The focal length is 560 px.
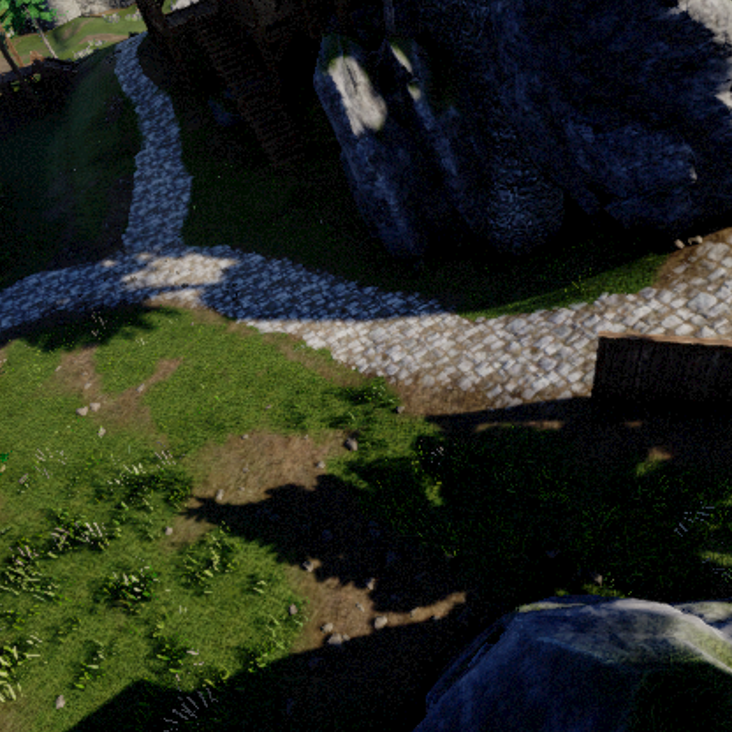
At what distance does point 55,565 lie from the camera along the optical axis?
42.9ft

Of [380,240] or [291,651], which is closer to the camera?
[291,651]

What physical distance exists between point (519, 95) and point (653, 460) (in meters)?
8.50

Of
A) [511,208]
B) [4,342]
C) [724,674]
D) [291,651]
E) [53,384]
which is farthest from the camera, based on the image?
[4,342]

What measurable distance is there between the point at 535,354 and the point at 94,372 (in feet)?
44.6

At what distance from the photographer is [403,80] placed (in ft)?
52.7

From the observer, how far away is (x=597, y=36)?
1088 centimetres

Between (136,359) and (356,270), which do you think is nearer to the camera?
(136,359)

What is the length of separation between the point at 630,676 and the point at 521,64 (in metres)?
11.9

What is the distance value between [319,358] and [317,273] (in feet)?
13.4

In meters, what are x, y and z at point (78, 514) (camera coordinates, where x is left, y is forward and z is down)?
(7.39, 14.16, 3.79)

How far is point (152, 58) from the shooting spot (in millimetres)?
30978

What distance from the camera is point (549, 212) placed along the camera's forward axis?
55.1 ft

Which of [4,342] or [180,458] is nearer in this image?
[180,458]

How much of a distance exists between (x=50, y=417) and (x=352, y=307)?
989cm

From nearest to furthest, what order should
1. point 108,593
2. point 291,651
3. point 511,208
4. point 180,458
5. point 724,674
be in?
point 724,674 → point 291,651 → point 108,593 → point 180,458 → point 511,208

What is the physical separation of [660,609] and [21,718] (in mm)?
11693

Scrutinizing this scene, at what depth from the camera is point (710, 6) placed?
10.1 meters

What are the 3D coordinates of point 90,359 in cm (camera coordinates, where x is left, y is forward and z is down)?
(922, 1843, -22)

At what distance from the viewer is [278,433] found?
14.8 metres

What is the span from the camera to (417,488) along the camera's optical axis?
12882 mm

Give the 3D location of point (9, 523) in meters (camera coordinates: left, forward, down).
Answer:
(9.35, 14.41, 4.11)

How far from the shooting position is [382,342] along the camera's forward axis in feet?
52.8
